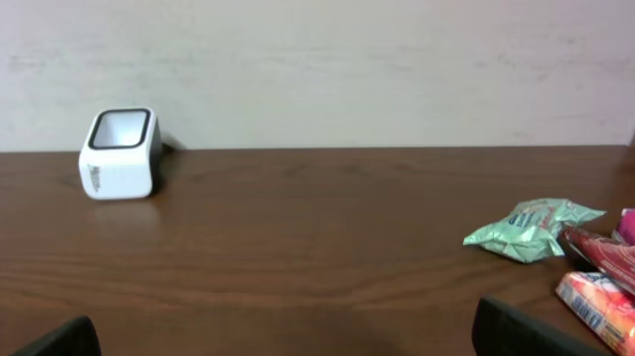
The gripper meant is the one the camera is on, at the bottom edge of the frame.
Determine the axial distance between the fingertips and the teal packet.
~232 mm

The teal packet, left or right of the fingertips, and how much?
right by 230 mm

